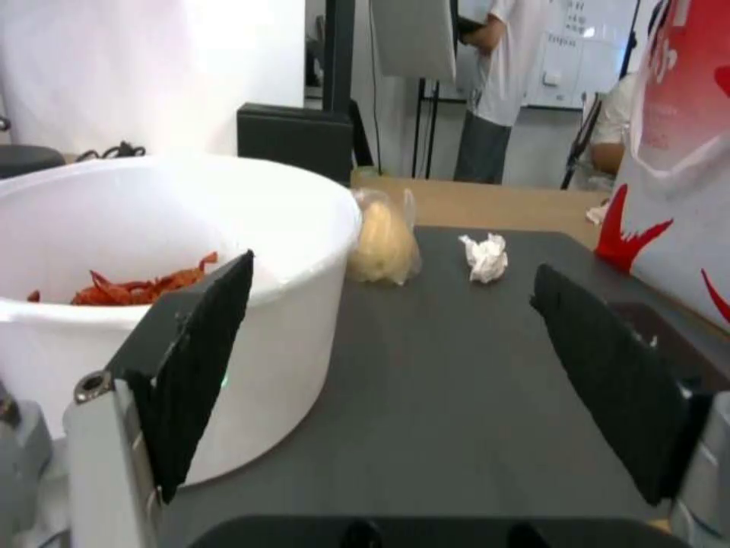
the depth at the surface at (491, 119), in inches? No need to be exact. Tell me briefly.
Somewhere near 86 inches.
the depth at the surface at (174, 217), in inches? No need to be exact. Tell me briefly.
Somewhere near 12 inches.
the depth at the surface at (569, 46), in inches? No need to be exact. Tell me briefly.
Somewhere near 115 inches.
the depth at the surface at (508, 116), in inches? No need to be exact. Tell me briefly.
Somewhere near 86 inches.
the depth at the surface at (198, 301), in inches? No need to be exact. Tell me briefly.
Somewhere near 4 inches.
